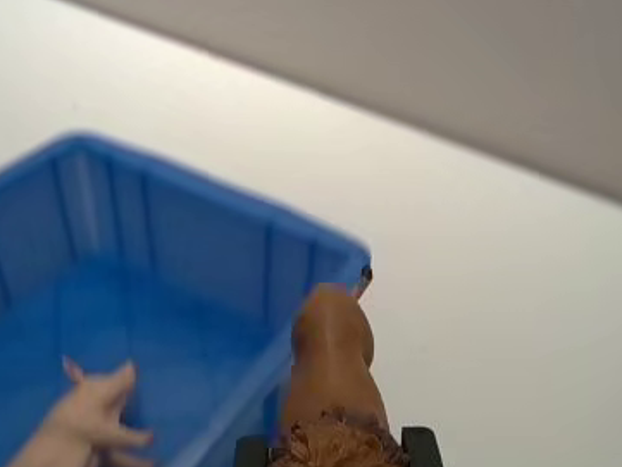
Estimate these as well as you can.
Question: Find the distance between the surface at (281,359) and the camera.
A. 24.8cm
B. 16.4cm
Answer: A

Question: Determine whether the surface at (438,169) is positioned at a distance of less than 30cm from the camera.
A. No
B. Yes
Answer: A

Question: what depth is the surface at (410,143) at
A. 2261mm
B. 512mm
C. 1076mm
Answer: B

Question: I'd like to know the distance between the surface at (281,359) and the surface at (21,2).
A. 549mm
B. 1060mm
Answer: A

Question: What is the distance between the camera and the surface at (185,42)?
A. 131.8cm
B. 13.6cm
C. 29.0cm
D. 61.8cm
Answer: D

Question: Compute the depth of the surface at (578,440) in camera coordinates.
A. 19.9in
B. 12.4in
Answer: B

